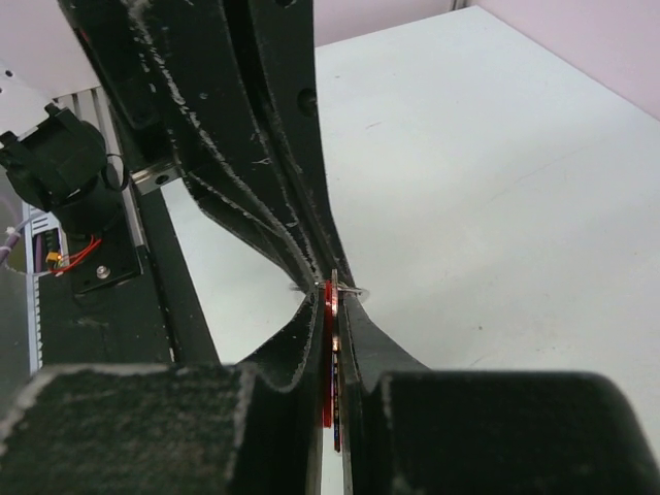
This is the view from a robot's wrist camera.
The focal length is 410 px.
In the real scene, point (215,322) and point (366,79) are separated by forty-seven centimetres, point to point.
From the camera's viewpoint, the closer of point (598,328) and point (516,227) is point (598,328).
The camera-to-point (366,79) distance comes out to sixty-six centimetres.
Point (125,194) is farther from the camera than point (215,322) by ten centimetres.
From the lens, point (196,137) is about fifteen centimetres away.
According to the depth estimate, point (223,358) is thirty-nine centimetres from the camera.
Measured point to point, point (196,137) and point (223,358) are twenty-eight centimetres apart.
